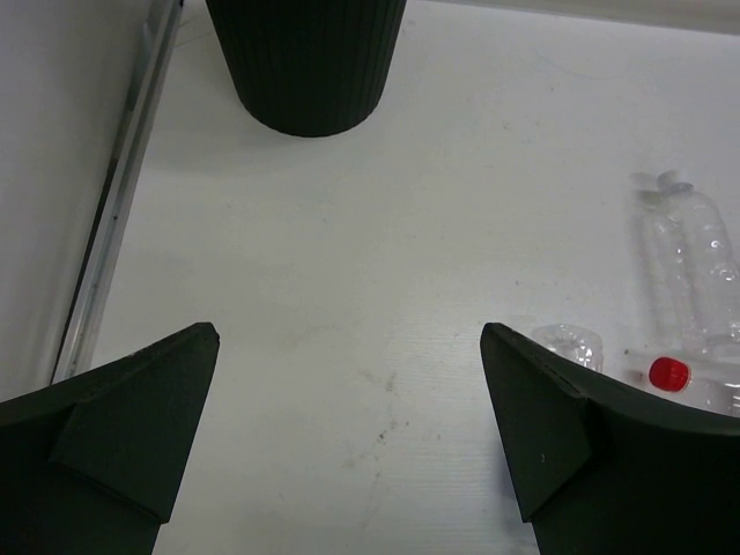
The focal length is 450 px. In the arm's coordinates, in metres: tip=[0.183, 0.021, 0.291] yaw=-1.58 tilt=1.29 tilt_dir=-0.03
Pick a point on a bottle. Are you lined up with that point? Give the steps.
Bottle: pixel (576, 343)
Going straight down, the gripper lands at: (340, 423)
Gap right in the image ≈ 0.230 m
Gap up in the image ≈ 0.073 m
Image right, in the arm's axes = (cos(yaw), sin(yaw)) = (cos(-1.58), sin(-1.58)) = (-0.009, -1.000)
Image up, in the arm's axes = (-sin(yaw), cos(yaw)) = (1.000, -0.009)
Move = gap right * image right + gap up * image up = 0.230 * (-0.009, -1.000) + 0.073 * (1.000, -0.009) = (0.071, -0.231) m
New position = tip + move = (0.183, 0.021) + (0.071, -0.231) = (0.254, -0.210) m
Length of the move = sqrt(0.071^2 + (-0.231)^2) = 0.242 m
Lined up (within 0.02 m)? 0.242 >= 0.02, so no
